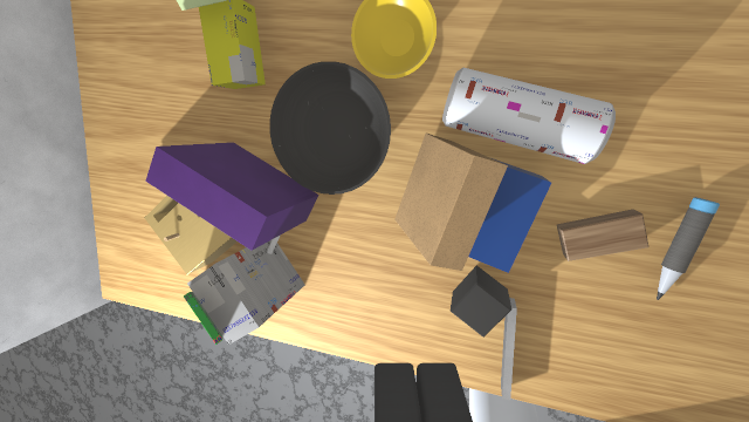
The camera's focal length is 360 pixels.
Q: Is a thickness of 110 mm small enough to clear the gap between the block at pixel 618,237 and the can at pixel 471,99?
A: No
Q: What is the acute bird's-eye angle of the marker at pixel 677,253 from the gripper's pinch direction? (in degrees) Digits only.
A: 77
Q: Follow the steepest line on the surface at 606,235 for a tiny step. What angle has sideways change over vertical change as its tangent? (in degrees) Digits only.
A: 90
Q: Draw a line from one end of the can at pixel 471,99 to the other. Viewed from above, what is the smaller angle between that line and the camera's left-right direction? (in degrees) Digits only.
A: 15
